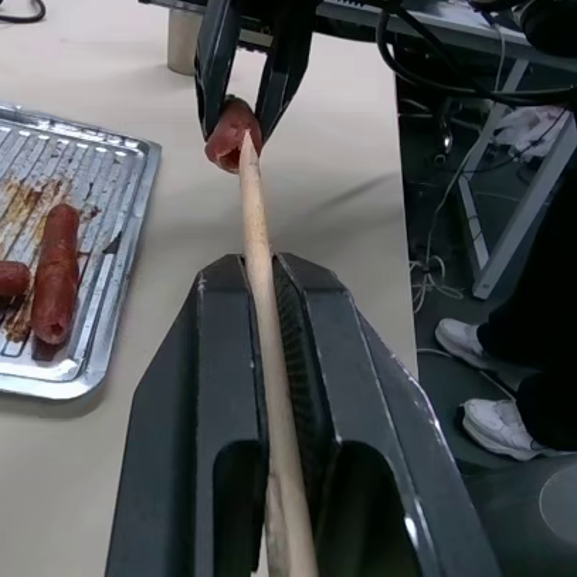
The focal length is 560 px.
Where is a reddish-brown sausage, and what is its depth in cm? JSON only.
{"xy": [58, 268], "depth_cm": 23.2}
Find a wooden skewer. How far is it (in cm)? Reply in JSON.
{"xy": [289, 533], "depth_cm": 6.3}
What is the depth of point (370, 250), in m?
0.322
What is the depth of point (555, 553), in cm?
32.3
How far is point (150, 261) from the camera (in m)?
0.274
